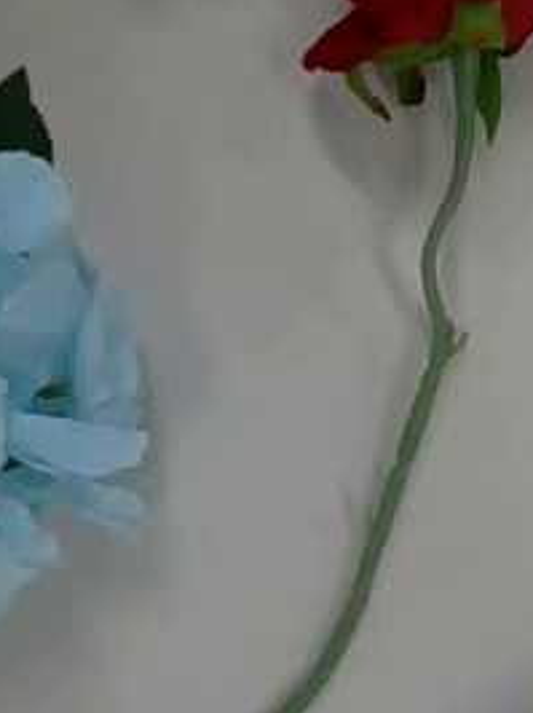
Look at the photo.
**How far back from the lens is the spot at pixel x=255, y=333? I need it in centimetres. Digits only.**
32.6

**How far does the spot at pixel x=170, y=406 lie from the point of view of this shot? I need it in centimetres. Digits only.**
33.1

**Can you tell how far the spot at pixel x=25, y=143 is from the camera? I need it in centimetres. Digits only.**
34.2

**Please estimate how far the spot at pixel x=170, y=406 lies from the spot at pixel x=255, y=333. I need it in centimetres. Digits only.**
3.4

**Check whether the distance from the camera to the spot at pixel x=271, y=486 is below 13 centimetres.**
No.

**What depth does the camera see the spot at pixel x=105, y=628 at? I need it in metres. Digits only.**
0.334

